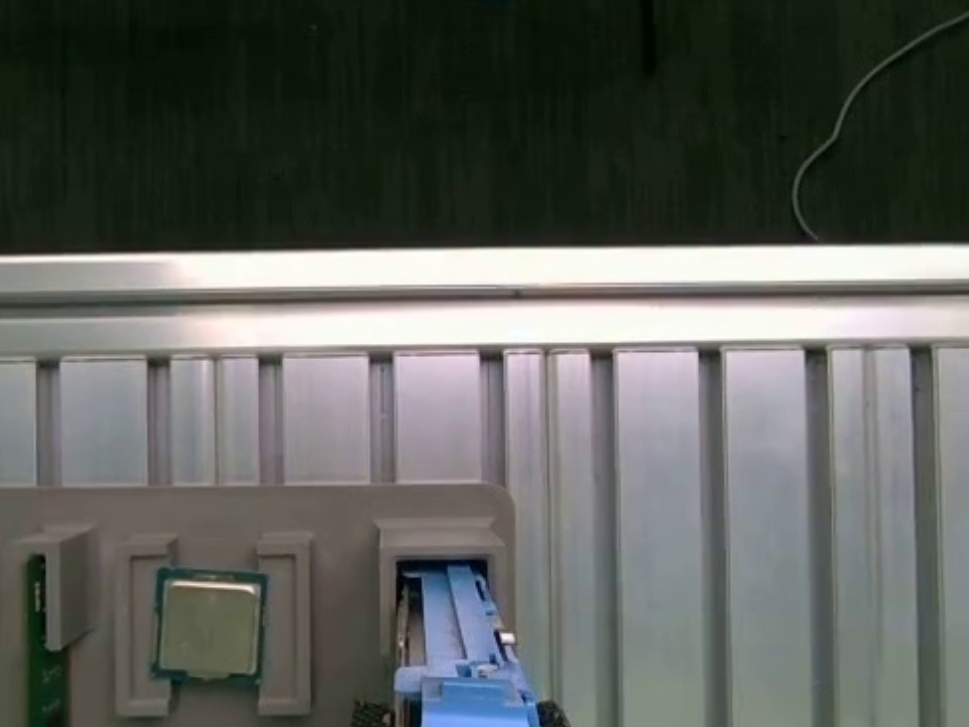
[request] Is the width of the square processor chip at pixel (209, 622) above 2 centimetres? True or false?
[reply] True
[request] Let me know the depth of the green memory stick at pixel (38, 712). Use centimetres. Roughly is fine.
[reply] 25 centimetres
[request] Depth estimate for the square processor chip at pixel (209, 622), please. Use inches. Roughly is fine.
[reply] 10 inches
